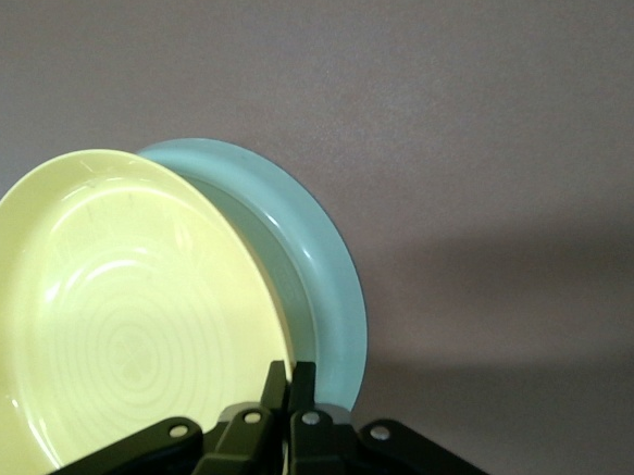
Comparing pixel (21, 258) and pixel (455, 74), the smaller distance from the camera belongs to pixel (455, 74).
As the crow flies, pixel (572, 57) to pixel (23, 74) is 285 mm.
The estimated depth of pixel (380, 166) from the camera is 184 mm.
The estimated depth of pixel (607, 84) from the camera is 152 mm.
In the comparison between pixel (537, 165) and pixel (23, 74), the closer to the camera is pixel (537, 165).
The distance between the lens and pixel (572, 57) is 155 mm.
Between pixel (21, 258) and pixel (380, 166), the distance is 191 mm.
